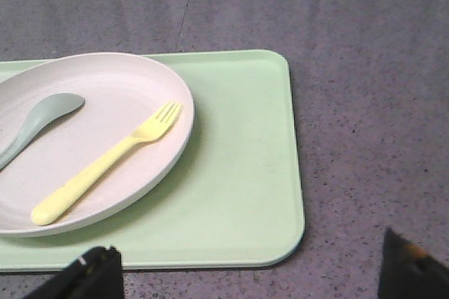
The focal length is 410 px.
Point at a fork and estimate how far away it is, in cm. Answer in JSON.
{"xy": [54, 205], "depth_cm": 32.1}
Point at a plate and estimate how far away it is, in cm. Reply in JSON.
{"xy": [123, 87], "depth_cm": 42.8}
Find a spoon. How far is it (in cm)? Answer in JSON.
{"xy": [54, 106], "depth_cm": 39.8}
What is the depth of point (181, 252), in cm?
29.4
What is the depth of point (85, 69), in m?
0.435
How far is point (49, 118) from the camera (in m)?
0.390
